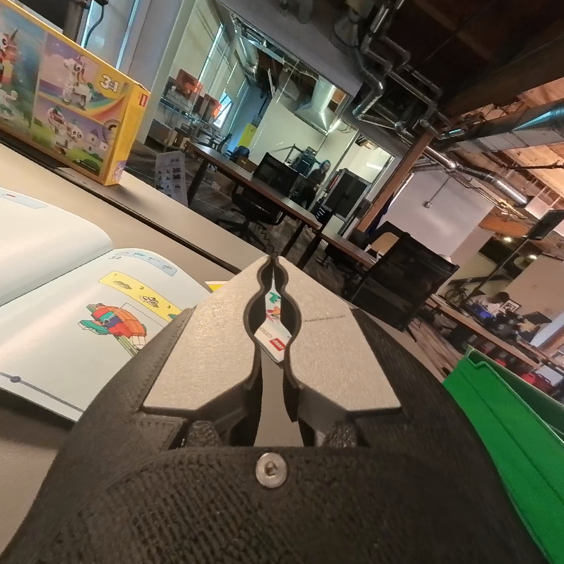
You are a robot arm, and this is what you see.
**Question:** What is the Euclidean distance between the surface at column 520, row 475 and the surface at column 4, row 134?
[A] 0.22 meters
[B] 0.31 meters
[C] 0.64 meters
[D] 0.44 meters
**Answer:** [C]

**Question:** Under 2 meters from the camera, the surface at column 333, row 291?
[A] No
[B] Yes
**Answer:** [A]

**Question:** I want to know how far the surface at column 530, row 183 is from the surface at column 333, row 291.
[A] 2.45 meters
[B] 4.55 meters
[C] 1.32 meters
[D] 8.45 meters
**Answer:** [B]

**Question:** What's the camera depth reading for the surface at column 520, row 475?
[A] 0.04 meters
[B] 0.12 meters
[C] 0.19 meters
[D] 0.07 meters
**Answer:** [C]

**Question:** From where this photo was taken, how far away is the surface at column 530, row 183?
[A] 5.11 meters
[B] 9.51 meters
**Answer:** [A]

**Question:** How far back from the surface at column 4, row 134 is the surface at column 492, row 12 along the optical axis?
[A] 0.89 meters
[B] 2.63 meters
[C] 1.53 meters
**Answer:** [B]

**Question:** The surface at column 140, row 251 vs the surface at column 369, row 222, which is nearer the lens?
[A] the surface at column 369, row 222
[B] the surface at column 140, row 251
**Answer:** [B]

